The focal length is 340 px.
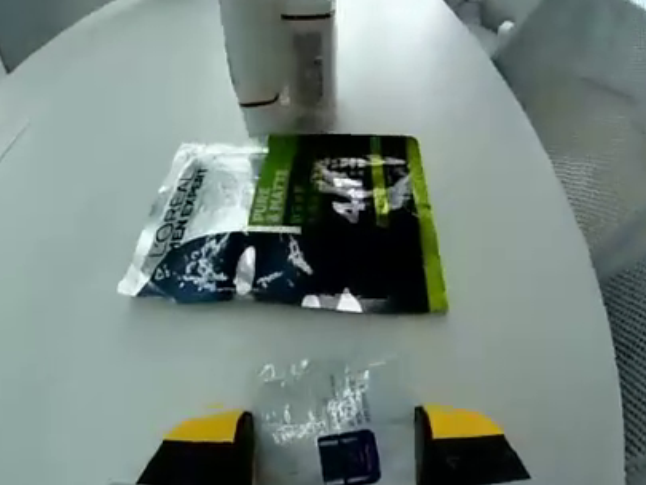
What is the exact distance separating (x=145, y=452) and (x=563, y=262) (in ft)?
0.745

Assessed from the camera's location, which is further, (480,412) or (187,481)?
(480,412)

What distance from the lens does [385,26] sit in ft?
1.150

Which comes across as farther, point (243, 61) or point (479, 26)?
point (479, 26)

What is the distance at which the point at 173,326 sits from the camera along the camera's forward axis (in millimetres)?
142

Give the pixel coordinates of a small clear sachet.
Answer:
(323, 429)

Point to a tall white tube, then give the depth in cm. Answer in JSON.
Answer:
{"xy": [238, 2], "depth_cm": 13.4}

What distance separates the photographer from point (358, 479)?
10.3cm

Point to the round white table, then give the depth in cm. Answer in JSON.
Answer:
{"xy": [55, 273], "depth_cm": 16.2}

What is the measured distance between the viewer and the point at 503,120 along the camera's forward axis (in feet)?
0.750

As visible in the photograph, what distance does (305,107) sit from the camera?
19.8 centimetres

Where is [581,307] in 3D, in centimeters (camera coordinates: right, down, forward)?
(13.5, 3.2, 13.7)

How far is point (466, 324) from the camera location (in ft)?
0.451

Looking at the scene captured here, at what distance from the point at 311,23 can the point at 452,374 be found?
0.184m

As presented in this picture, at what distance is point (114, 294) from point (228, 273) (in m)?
0.068

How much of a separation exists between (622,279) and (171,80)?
41.4cm

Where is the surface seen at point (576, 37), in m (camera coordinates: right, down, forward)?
(0.219, -0.184, 0.191)

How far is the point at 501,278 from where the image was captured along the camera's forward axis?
0.491 ft

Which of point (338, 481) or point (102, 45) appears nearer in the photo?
point (338, 481)

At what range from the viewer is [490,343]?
13.1 centimetres
